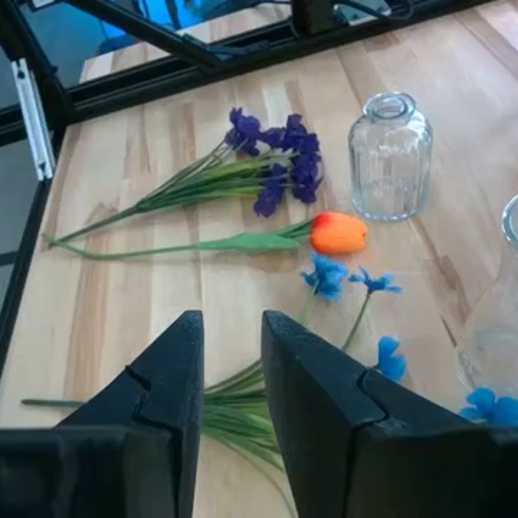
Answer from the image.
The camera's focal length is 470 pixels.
Input: Suppose the robot picks up the vase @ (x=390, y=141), then the bloom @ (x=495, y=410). Which way does its hand move between the picks, right or left?
Output: right
Input: Placing cropped thumbnails of the vase and the bloom side by side in their original left-to-right order, which would be at the right end, the vase or the bloom?
Output: the bloom
Input: Taking the orange bud as zero, is the gripper's sideways error toward the camera's left or right?
Output: left
Input: If the camera panned right, would the orange bud's distance from the centre of the view grow?
Output: no
